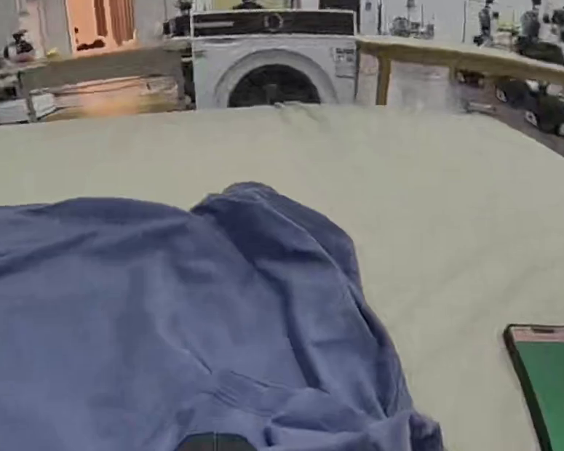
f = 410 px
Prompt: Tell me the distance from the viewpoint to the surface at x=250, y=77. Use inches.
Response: I'd estimate 57.1 in.

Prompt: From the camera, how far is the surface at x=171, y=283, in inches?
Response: Looks like 13.7 in.

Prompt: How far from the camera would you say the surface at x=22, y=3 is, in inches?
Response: The depth is 183.7 in.

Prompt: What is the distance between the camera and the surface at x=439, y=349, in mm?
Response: Somewhere near 302 mm.

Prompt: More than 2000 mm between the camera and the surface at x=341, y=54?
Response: No

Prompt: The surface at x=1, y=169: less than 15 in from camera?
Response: No

